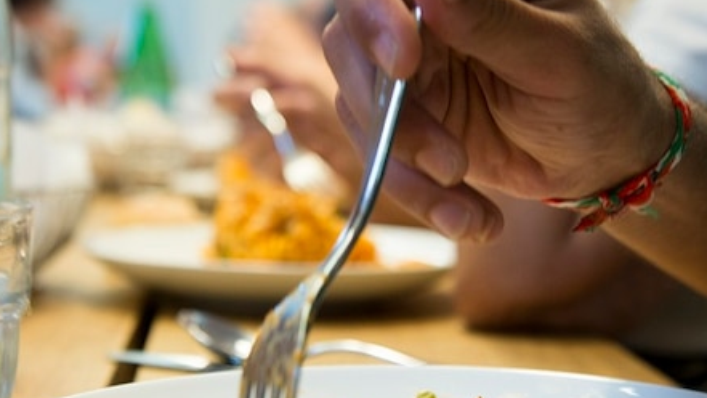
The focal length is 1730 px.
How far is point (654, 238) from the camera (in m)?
0.741
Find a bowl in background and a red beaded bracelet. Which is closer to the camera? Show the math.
Bowl in background: at (40, 198), depth ≈ 86.9 cm
Red beaded bracelet: at (640, 182), depth ≈ 67.2 cm
Compare the depths: 67.2 < 86.9
Closer to the camera: red beaded bracelet
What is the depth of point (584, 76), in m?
0.613
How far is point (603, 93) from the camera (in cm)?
62.3
